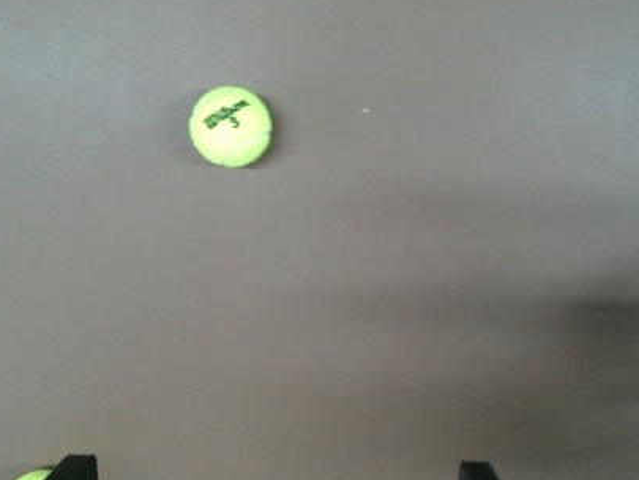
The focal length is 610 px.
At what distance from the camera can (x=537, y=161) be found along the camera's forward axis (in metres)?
0.588

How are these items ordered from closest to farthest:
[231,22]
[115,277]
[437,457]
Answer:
[231,22] < [115,277] < [437,457]

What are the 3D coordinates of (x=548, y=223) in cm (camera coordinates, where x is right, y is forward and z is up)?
(22.4, 59.9, 1.6)

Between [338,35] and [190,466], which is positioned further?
[190,466]

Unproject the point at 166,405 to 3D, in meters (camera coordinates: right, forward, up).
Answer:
(-0.156, 0.616, -0.168)

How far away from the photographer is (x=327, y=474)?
636 millimetres

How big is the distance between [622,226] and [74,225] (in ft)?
1.746

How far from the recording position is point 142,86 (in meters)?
0.562

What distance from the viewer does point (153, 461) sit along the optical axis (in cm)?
62.7

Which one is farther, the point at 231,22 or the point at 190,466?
the point at 190,466

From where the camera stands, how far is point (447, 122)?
0.578m

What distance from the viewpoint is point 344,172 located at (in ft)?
1.912

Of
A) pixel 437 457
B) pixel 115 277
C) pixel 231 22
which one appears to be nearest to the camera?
pixel 231 22

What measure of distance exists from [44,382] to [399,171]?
411mm

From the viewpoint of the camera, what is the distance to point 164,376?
61.1 centimetres

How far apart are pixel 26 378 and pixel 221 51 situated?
375mm

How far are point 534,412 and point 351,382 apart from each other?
0.645ft

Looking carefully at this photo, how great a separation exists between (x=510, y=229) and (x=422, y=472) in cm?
27.2

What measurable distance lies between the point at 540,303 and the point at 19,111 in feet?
1.745

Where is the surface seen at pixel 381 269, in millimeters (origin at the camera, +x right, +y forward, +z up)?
(60, 600, -29)

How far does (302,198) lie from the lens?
0.585 m

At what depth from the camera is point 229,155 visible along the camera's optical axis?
0.522 m
